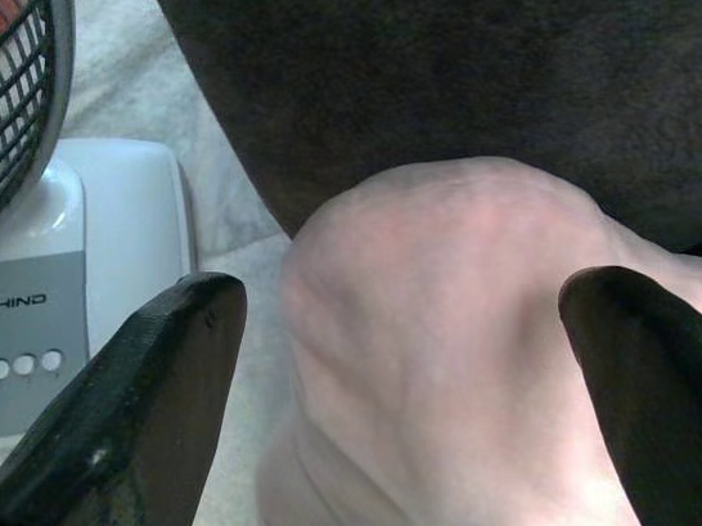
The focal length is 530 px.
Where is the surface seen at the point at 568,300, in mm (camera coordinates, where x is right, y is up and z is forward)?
(42, -7, 98)

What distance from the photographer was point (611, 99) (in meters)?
0.126

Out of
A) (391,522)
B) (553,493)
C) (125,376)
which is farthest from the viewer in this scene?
(391,522)

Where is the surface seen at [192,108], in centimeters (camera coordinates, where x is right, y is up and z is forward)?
(-15.8, 15.4, 52.2)

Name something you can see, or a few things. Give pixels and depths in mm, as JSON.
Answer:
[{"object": "standing fan", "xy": [80, 302], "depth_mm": 352}]

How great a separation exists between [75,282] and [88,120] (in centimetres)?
24.3

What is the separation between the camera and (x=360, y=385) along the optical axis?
0.124 meters

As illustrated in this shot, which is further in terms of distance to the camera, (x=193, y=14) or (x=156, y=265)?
(x=156, y=265)

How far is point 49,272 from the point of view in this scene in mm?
361

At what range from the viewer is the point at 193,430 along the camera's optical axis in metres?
0.077

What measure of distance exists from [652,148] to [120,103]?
1.719 ft

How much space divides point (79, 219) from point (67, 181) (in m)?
0.042

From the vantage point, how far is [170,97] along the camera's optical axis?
0.532 m

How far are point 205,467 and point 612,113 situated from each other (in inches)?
4.91

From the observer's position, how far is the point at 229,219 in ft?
1.468

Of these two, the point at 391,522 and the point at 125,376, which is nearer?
the point at 125,376

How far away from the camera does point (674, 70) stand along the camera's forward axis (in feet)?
0.391

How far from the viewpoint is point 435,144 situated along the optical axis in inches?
5.49
